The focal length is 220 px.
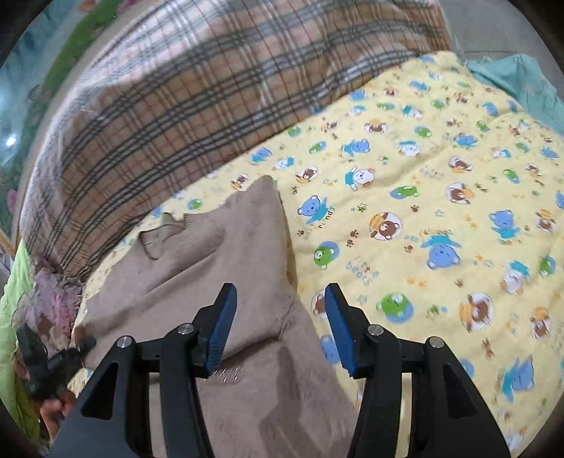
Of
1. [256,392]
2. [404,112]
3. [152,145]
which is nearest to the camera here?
[256,392]

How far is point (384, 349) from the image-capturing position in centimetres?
6.3

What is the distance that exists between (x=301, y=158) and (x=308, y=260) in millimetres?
160

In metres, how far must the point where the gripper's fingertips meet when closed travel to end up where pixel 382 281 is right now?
0.09

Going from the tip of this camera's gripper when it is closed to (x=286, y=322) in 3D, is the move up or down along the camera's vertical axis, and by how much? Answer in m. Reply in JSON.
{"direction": "down", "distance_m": 0.036}

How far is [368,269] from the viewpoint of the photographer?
0.578ft

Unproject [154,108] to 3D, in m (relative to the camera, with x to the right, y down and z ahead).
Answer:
(-0.214, -0.214, 0.281)

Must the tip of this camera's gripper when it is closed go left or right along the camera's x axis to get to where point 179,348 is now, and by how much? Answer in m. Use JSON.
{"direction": "left", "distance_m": 0.036}

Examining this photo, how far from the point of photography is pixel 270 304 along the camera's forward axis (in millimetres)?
183

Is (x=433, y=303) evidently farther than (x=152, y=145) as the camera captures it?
No

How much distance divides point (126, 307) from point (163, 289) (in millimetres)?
112

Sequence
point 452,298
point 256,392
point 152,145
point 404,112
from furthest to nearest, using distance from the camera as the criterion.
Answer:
point 152,145 → point 404,112 → point 256,392 → point 452,298

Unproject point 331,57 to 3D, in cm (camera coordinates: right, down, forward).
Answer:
(9.1, -31.0, 28.3)

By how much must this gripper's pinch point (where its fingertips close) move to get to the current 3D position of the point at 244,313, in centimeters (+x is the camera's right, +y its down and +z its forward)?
(-3.4, 3.9, 6.5)

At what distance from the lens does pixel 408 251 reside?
0.16 meters

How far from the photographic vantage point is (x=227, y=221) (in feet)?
0.97

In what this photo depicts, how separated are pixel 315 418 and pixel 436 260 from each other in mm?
155

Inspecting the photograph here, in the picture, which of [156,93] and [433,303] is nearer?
[433,303]

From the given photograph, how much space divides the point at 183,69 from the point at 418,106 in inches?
14.53

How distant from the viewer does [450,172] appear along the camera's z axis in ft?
0.58

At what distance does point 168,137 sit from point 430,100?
1.477ft

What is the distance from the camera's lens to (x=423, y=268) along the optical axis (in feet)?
0.48

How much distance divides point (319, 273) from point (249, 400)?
0.14 meters

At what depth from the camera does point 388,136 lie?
0.770 ft

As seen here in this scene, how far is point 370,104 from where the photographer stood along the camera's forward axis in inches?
10.83

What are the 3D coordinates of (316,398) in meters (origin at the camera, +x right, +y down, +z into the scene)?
(0.027, 0.121, 0.125)
